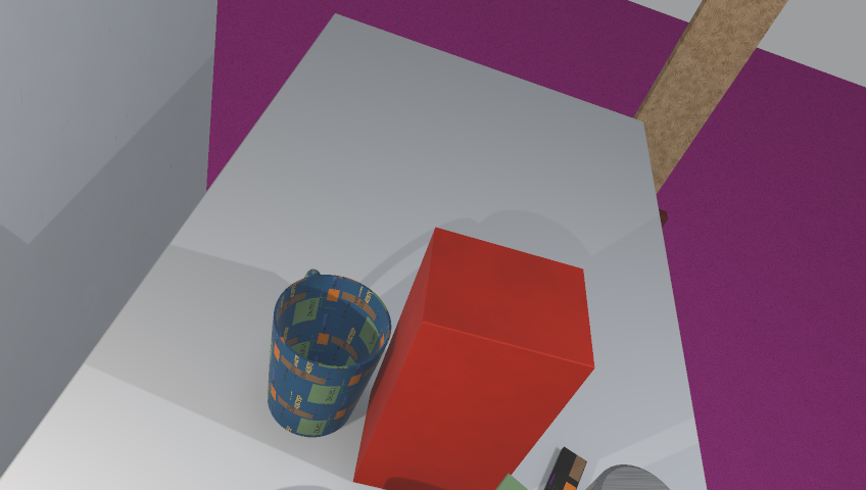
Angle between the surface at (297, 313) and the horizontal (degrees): 86
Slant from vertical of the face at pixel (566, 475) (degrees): 90
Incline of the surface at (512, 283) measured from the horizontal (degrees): 0
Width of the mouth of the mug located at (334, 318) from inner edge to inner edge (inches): 3.5
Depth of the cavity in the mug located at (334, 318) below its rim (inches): 4.4
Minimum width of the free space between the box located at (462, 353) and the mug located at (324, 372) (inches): 0.2
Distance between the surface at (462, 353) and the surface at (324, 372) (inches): 4.7
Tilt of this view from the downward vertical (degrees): 49
